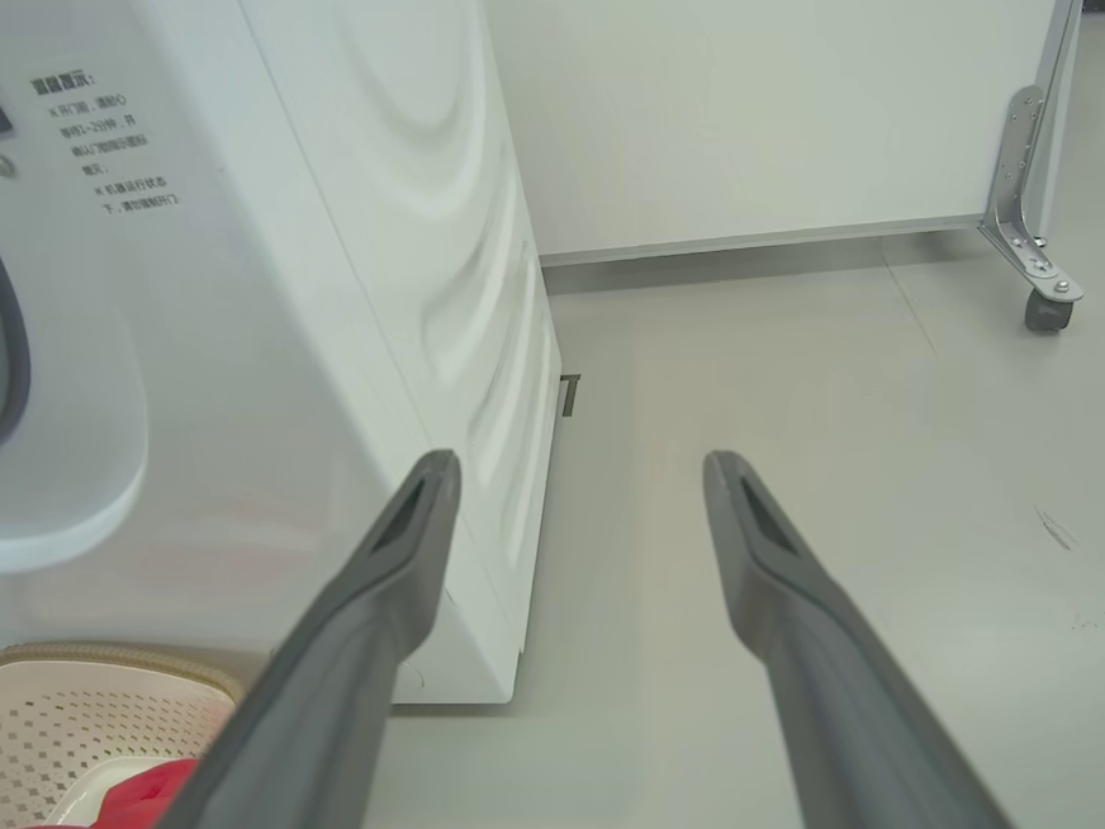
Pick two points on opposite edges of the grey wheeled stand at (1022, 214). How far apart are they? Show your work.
Actual size ≈ 26.4 cm
Edges: (1005, 123), (1044, 331)
Size in the image = √((1044 - 1005)² + (331 - 123)²) = 212 px
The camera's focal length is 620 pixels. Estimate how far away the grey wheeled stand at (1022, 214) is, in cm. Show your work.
Distance = focal length · actual size / size in the image = 620 · 26.4 / 212 = 77.2 cm
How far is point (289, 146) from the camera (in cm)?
25.3
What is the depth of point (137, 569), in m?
0.387
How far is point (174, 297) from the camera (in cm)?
24.6
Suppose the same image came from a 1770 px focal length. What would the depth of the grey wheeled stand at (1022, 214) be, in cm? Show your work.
Distance = focal length · actual size / size in the image = 1770 · 26.4 / 212 = 220.4 cm
